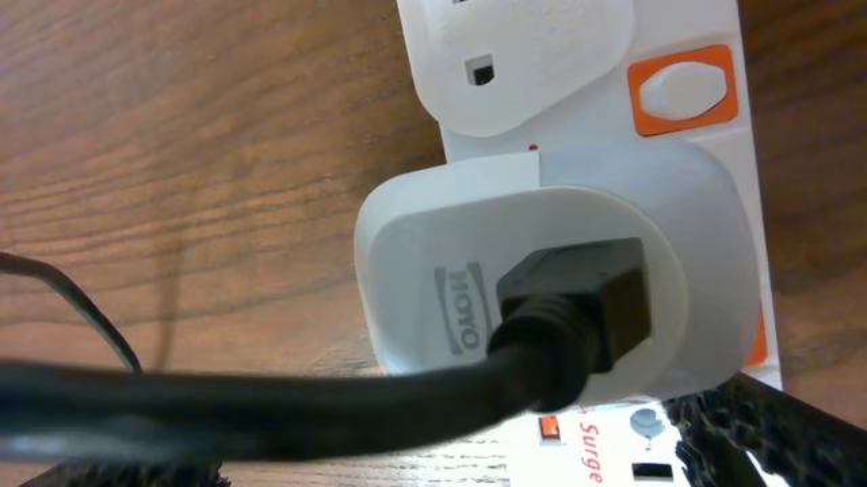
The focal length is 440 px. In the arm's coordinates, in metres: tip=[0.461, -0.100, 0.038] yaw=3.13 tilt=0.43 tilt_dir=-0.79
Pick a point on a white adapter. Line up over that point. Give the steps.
White adapter: at (468, 223)
Where the gripper would land: (476, 332)
Gap right in the image ≈ 0.011 m
Gap up in the image ≈ 0.040 m
Image right, in the arm's axes = (cos(yaw), sin(yaw)) = (cos(3.13), sin(3.13)) = (-1.000, 0.012)
Image up, in the arm's axes = (-sin(yaw), cos(yaw)) = (-0.012, -1.000)
Move = gap right × image right + gap up × image up = 0.011 × (-1.000, 0.012) + 0.040 × (-0.012, -1.000) = (-0.011, -0.040) m
Goal = tip + move = (0.461, -0.100) + (-0.011, -0.040) = (0.450, -0.140) m
Distance to move = √((-0.011)² + (-0.040)²) = 0.041 m
Already lined up (within 0.02 m)? 0.041 ≥ 0.02, so no
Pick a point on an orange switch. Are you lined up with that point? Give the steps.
Orange switch: at (684, 88)
Where the gripper would land: (476, 332)
Gap right in the image ≈ 0.048 m
Gap up in the image ≈ 0.067 m
Image right, in the arm's axes = (cos(yaw), sin(yaw)) = (cos(3.13), sin(3.13)) = (-1.000, 0.012)
Image up, in the arm's axes = (-sin(yaw), cos(yaw)) = (-0.012, -1.000)
Move = gap right × image right + gap up × image up = 0.048 × (-1.000, 0.012) + 0.067 × (-0.012, -1.000) = (-0.049, -0.066) m
Goal = tip + move = (0.461, -0.100) + (-0.049, -0.066) = (0.412, -0.166) m
Distance to move = √((-0.049)² + (-0.066)²) = 0.082 m
Lined up (within 0.02 m)? 0.082 ≥ 0.02, so no
